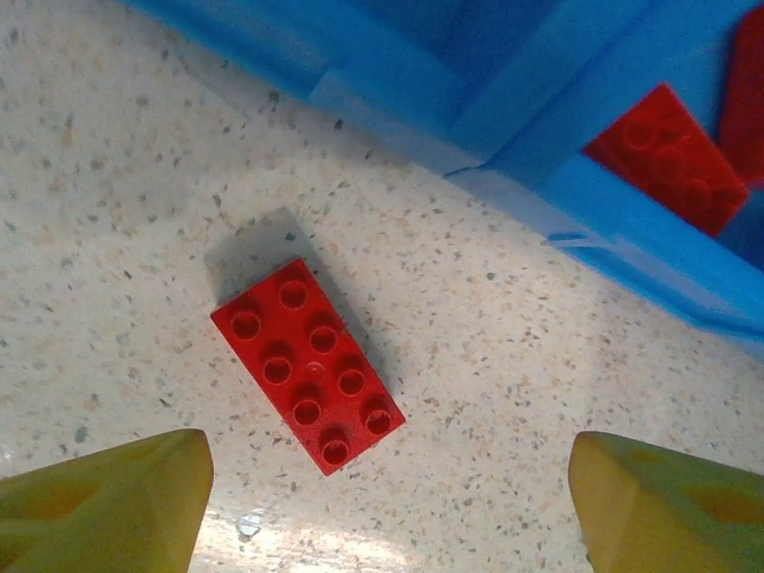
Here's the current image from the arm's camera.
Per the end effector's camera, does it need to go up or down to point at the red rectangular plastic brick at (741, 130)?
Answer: Up
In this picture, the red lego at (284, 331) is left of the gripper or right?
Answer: Left
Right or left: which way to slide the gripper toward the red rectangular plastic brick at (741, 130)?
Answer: Right
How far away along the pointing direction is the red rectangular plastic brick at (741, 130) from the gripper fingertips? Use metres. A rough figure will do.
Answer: ~0.12 meters
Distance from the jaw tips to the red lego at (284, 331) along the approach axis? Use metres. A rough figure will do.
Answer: ~0.05 meters
